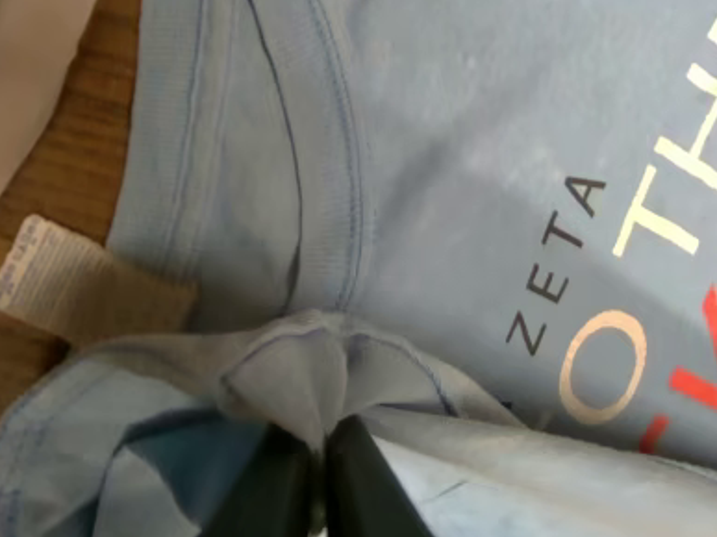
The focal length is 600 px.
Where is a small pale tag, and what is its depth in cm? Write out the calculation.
Location: (71, 289)
Edges: (70, 343), (111, 253)
Size in pixels = sqrt((111 - 70)^2 + (343 - 253)^2) = 99 px
Physical size ≈ 2.7 cm
Distance = focal length * physical size / size in pixels = 600 * 2.7 / 99 = 16.4 cm
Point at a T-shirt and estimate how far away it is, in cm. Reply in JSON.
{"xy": [525, 128], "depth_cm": 18.4}
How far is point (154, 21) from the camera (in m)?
0.156
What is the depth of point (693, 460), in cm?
21.6
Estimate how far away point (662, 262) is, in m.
0.202
